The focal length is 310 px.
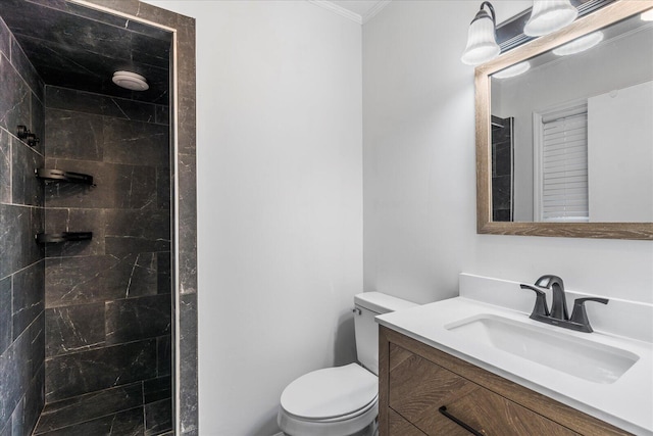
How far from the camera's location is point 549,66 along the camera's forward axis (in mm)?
1115

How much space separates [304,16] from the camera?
5.64ft

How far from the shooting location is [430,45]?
151 cm

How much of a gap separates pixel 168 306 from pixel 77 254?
69 centimetres

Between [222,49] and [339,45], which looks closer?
[222,49]

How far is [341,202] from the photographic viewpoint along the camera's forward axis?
6.13 feet

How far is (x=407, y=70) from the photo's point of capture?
1632 mm

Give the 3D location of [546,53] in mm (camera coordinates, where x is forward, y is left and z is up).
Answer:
(1117, -801, 599)

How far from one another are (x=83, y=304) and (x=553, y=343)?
2.57 m

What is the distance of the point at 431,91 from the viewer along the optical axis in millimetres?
1505

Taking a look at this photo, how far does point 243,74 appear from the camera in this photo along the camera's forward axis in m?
1.52

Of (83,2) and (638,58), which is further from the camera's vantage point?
(83,2)

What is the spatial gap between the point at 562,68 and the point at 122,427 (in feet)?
8.98

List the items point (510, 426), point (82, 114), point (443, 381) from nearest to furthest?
point (510, 426), point (443, 381), point (82, 114)

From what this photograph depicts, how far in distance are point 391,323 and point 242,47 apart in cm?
144

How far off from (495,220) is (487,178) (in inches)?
6.9

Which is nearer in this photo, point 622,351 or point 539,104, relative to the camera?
point 622,351

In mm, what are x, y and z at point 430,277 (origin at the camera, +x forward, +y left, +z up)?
(1514, -511, -292)

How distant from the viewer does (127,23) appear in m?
1.29

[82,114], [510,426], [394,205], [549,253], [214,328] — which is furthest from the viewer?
[82,114]

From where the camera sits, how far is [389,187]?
1.75 metres

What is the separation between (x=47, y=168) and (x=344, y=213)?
1.89 meters

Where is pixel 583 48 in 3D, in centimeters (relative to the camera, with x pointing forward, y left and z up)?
(103, -86, 57)
